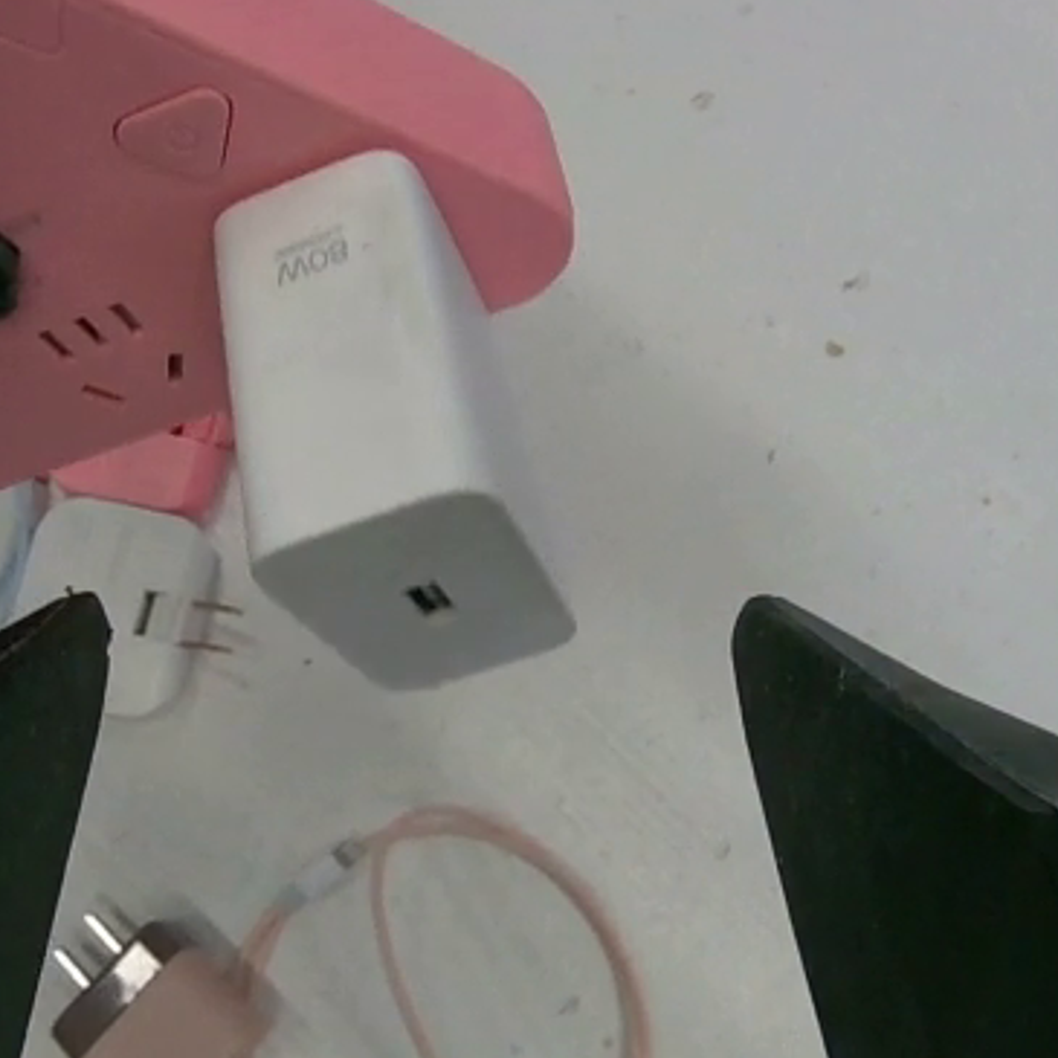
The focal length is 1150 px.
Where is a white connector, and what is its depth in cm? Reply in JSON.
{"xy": [389, 514], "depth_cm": 12.4}
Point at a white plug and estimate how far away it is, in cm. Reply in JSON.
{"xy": [146, 563], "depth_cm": 35.7}
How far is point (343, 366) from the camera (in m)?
0.134
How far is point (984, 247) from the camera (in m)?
0.408
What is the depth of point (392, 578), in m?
0.136
